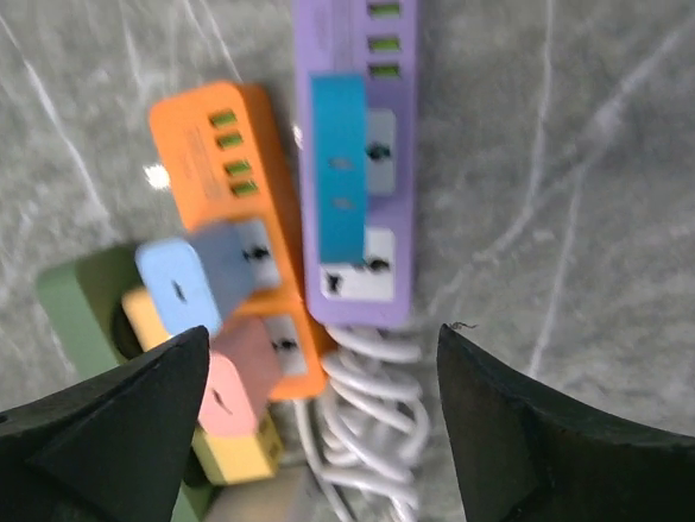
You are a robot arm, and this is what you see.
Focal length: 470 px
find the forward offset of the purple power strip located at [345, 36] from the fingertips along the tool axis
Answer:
0.111 meters.
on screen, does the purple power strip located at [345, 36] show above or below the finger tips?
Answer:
In the image, the purple power strip located at [345, 36] is above the finger tips.
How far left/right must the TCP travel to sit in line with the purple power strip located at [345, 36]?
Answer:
Just about 0.007 meters to the right.
